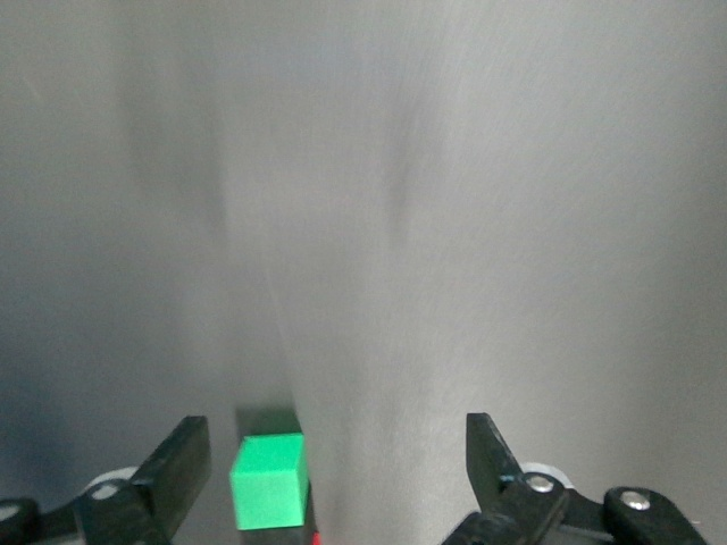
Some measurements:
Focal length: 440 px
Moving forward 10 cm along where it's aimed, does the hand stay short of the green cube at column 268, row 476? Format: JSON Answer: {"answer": false}
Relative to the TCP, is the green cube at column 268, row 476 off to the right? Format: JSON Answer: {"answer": false}
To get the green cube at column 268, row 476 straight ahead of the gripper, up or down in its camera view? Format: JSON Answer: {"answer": "down"}
